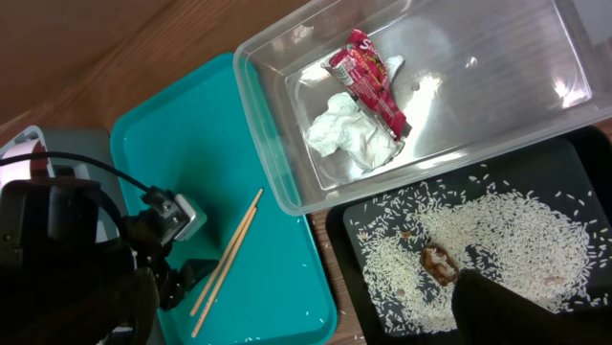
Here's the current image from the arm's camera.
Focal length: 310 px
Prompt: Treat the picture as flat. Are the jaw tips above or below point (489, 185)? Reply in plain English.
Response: In the picture, the jaw tips are below point (489, 185).

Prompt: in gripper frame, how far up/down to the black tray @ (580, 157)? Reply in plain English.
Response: For the arm to point straight at the black tray @ (580, 157), its up/down shift in the gripper's own frame is 3.9 cm down.

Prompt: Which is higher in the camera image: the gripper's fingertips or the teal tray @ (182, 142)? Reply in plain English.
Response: In the camera image, the teal tray @ (182, 142) appears higher than the gripper's fingertips.

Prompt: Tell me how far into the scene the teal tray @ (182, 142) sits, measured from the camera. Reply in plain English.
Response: Looking through the camera, the teal tray @ (182, 142) is about 48.2 cm away.

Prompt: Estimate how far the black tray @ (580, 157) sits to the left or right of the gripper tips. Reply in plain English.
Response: The TCP must translate sideways to align with the black tray @ (580, 157), by 26.5 cm right.

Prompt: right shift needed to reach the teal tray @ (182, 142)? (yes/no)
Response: no

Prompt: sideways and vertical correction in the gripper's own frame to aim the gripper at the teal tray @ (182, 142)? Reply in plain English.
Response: Aligning the claw with the teal tray @ (182, 142) in the end effector's frame takes 19.1 cm left and 8.8 cm down.

